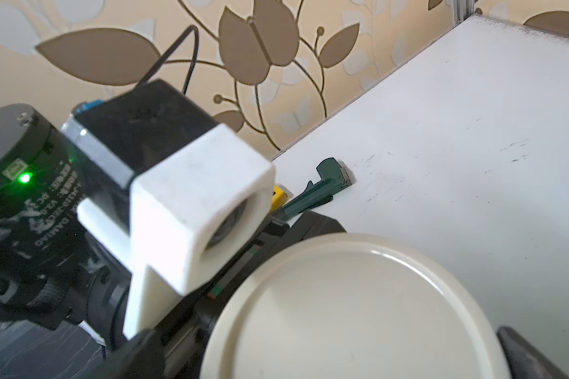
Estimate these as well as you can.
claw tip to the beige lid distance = 1.0 cm
